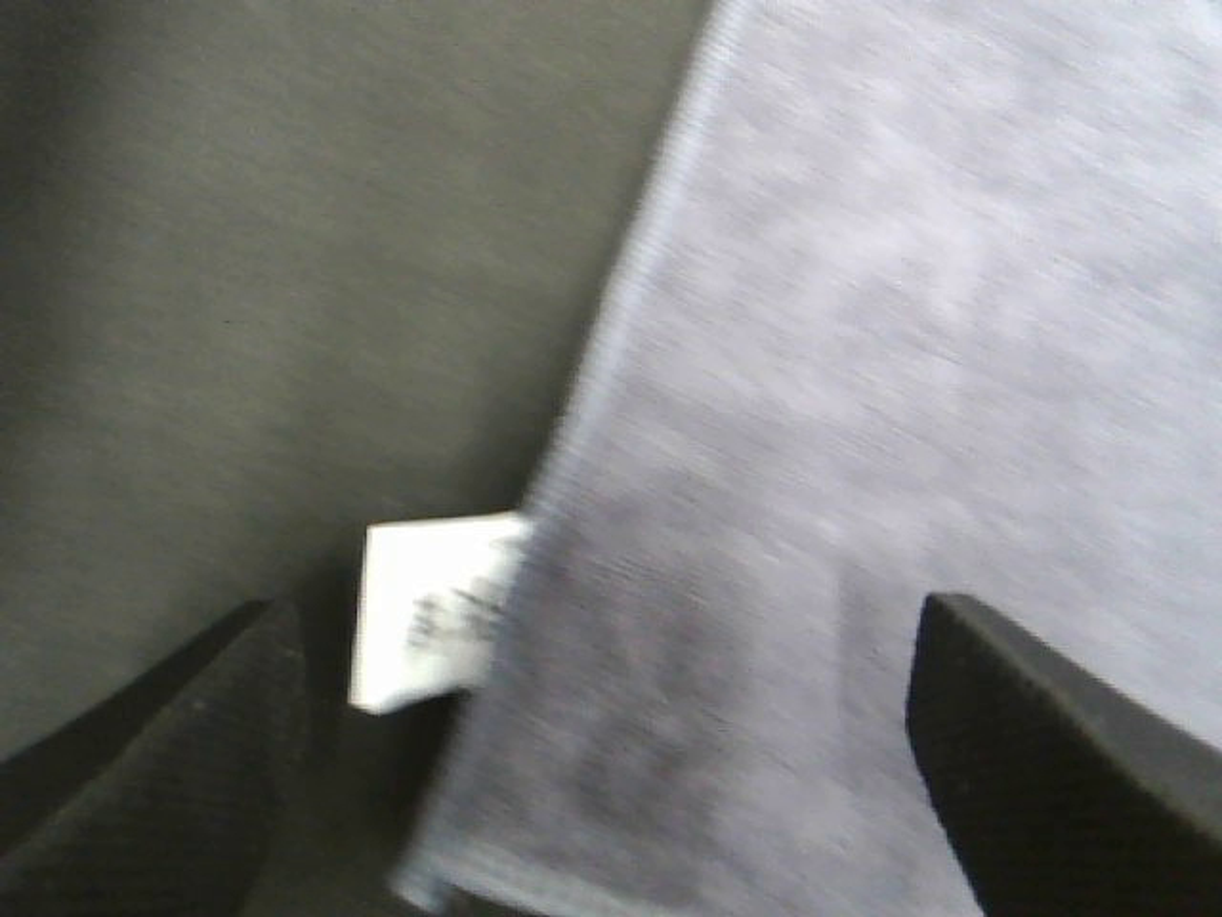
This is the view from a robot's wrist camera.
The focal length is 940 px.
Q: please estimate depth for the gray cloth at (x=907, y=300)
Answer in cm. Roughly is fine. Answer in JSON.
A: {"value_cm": 19}
